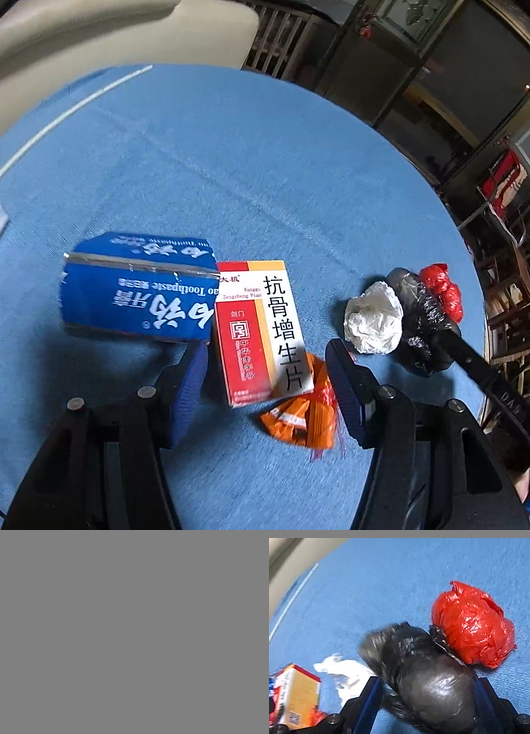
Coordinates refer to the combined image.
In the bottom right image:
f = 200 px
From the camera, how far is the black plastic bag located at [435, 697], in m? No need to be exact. Approx. 0.11m
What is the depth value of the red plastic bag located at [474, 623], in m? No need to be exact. Approx. 0.14m
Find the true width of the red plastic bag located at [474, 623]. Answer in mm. Approx. 76mm
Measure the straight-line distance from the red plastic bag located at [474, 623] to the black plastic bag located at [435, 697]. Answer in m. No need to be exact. Approx. 0.06m
